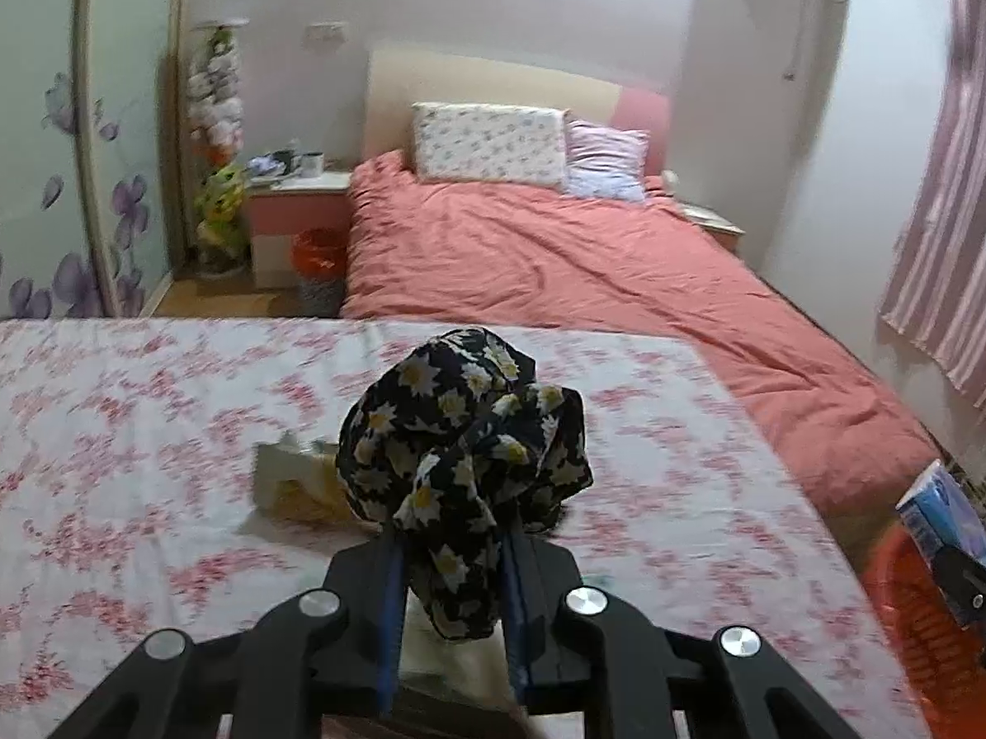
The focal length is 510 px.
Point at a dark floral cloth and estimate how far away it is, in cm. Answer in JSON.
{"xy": [490, 448], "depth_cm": 11.1}
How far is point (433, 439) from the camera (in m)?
0.12
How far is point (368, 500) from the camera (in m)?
0.13
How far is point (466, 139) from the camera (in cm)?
193.0
